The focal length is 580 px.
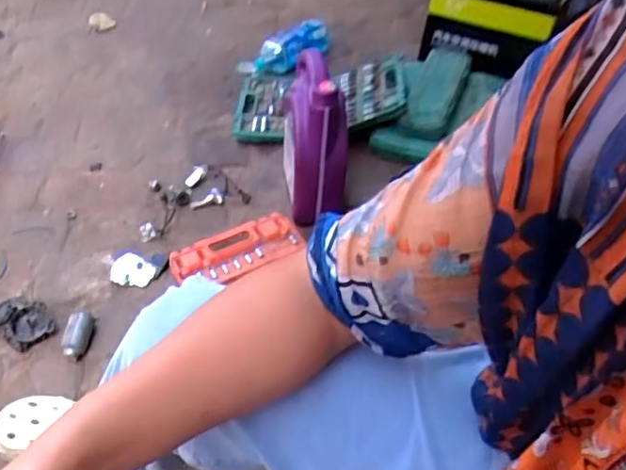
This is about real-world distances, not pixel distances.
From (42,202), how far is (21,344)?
1.032ft

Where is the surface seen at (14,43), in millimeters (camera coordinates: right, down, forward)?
(-768, -495, 1406)

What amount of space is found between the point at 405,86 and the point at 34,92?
83.7 cm

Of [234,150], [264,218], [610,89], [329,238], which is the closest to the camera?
[610,89]

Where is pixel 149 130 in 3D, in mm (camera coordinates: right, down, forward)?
(-357, -228, 1227)

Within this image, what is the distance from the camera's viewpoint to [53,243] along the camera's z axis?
1014mm

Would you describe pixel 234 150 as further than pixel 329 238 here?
Yes

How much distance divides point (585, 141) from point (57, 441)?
29.5 cm

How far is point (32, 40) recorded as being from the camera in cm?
141.1

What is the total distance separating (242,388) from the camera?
371 millimetres

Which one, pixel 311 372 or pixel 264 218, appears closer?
pixel 311 372

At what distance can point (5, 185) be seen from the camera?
43.30 inches

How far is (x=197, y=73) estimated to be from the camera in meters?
1.392

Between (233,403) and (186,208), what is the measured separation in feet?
2.609

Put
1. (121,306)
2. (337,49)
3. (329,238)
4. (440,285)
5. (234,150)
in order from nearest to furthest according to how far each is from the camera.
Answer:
(440,285) < (329,238) < (121,306) < (234,150) < (337,49)

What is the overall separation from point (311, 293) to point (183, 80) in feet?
3.666

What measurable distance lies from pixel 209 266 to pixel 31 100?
2.125ft

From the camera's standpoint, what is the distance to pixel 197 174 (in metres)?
1.149

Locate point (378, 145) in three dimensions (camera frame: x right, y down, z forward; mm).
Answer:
(129, -182, 1222)

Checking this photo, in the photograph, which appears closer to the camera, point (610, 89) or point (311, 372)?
point (610, 89)

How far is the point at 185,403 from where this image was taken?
344 mm

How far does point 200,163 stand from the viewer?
1.173 meters

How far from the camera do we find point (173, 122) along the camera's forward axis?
1.261m
